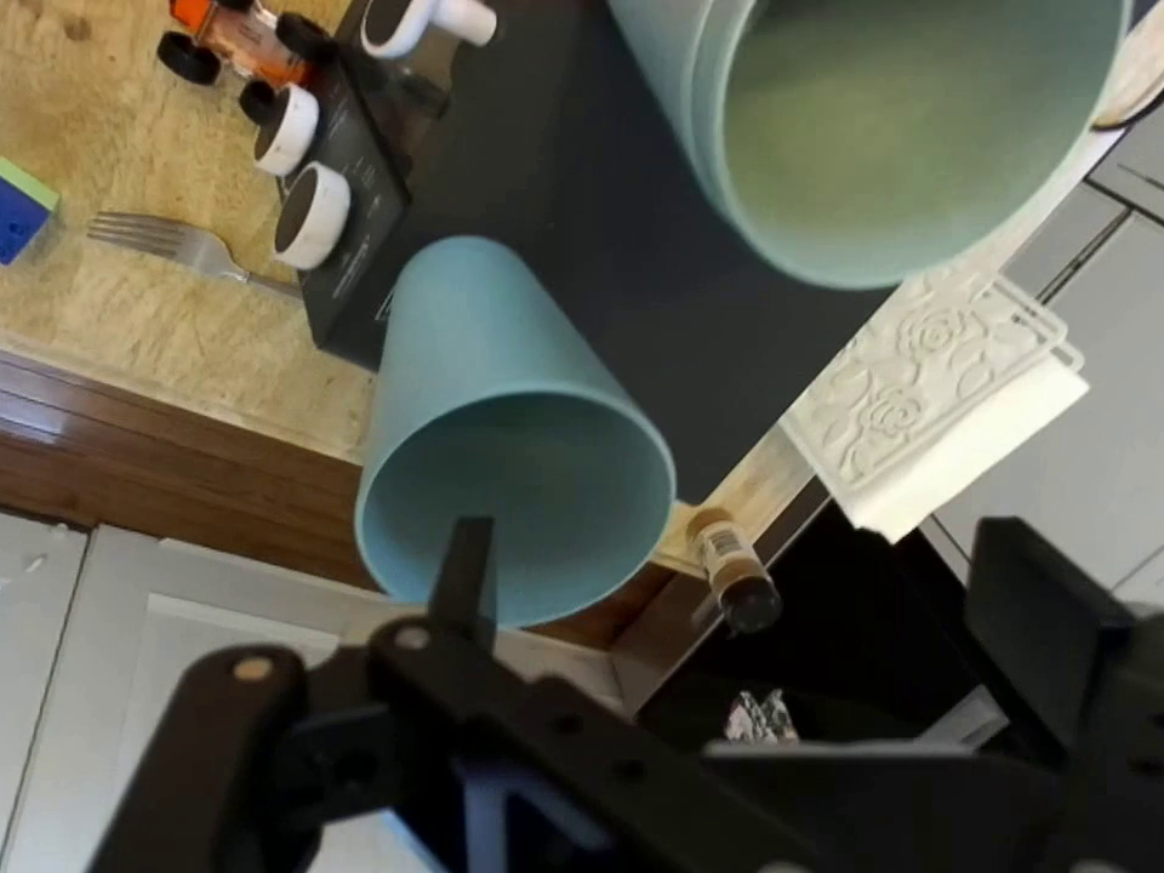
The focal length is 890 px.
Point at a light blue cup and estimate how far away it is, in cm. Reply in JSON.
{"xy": [512, 434], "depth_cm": 31.8}
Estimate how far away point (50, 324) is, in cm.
52.7
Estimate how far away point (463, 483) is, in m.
0.305
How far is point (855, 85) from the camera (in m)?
0.258
